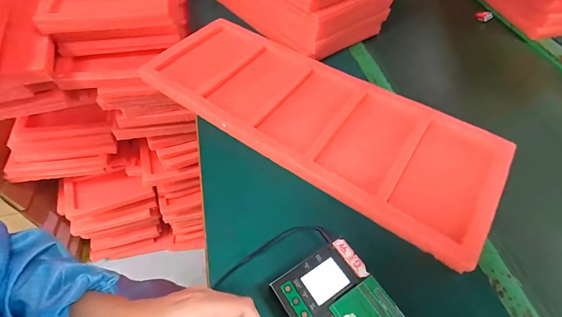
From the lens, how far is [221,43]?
562 millimetres

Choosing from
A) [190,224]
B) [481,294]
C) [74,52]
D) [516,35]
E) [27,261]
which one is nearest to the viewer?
[27,261]

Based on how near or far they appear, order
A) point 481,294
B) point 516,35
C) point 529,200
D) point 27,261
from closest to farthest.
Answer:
point 27,261 → point 481,294 → point 529,200 → point 516,35

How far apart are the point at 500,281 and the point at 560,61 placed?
0.52 m

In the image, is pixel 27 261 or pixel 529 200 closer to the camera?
pixel 27 261

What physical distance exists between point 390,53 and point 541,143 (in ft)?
1.00

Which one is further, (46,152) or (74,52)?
(46,152)

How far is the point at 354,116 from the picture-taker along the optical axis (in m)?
0.45

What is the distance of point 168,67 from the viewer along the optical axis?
0.51 m

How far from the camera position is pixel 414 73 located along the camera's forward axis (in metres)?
0.64

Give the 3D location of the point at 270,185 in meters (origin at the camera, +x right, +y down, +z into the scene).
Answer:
(-0.015, 0.037, 0.407)

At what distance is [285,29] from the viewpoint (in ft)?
1.83

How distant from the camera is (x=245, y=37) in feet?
1.88

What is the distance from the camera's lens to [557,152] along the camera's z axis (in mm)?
481

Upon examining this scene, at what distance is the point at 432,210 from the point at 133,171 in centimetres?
70.3

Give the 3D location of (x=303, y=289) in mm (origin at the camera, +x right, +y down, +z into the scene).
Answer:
(22, 132, 294)

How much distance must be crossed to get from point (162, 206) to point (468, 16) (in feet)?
3.01

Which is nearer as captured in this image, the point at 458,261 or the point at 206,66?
the point at 458,261

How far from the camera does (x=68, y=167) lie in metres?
0.68

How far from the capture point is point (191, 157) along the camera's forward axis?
713mm

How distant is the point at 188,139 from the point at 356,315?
0.54 meters

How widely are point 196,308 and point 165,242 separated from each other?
93.2cm

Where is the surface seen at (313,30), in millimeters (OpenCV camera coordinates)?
(53, -215, 500)
